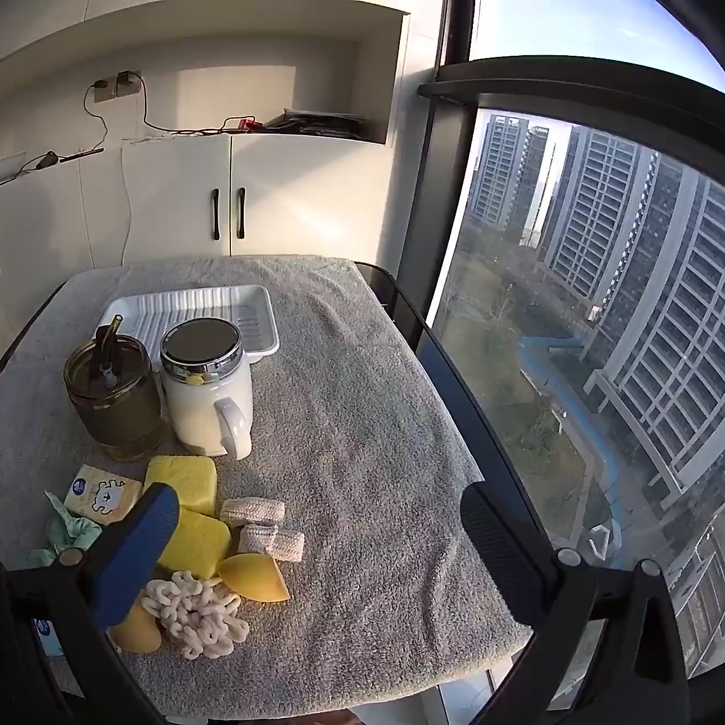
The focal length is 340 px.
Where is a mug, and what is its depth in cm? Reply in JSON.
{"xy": [207, 381], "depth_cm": 27.6}
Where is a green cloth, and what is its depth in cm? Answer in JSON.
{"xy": [67, 532], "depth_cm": 21.3}
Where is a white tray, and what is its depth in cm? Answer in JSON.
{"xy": [148, 315], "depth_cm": 51.7}
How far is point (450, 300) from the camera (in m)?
0.92
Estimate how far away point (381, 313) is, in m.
0.58
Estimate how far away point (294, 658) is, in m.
0.20
